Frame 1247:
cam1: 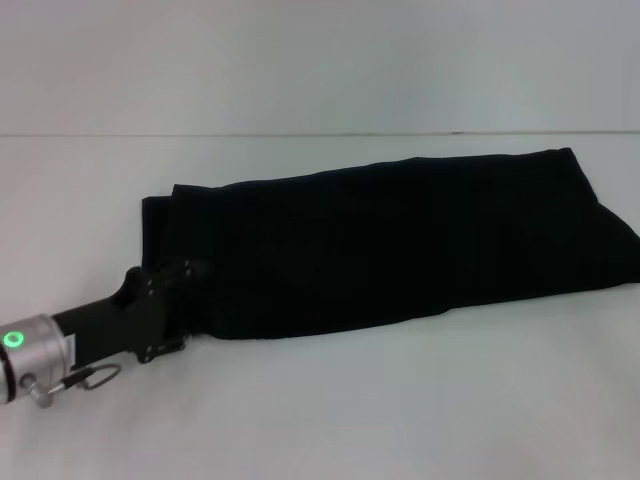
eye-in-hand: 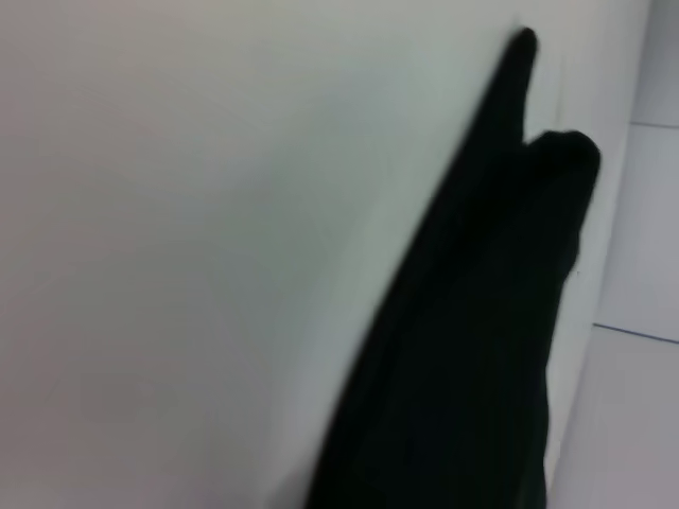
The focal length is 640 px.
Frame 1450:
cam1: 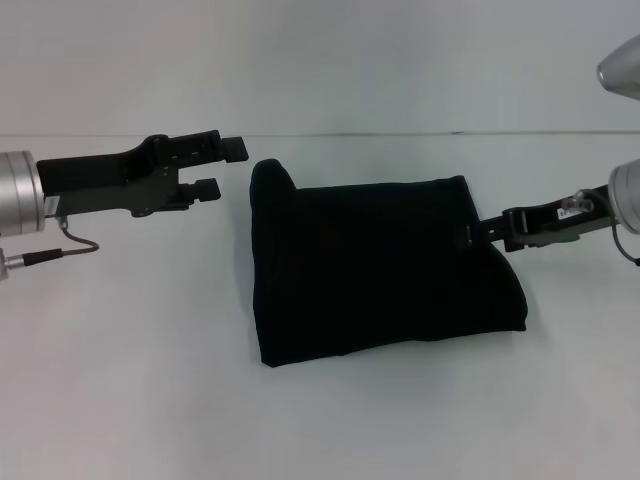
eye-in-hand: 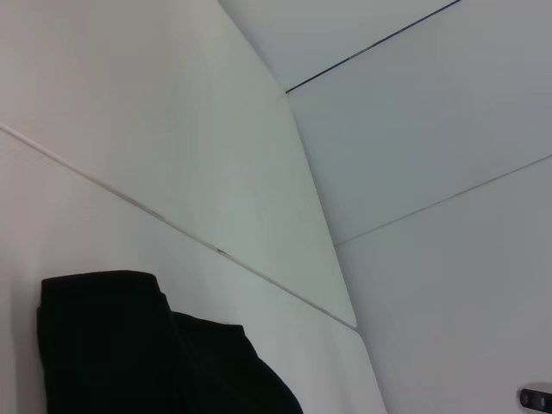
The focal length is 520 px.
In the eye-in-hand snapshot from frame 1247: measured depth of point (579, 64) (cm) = 42
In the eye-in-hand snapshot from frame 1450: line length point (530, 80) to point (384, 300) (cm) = 47
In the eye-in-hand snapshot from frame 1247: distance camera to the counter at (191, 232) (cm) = 10
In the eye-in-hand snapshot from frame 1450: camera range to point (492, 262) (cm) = 88
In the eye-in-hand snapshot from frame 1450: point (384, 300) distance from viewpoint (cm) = 94
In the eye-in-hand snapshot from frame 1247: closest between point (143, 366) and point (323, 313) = point (143, 366)
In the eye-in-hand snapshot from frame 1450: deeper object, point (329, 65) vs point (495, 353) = point (329, 65)
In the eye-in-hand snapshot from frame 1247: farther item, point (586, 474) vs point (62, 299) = point (586, 474)
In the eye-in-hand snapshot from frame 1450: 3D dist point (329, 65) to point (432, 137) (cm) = 29
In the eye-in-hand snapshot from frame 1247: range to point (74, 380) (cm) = 8
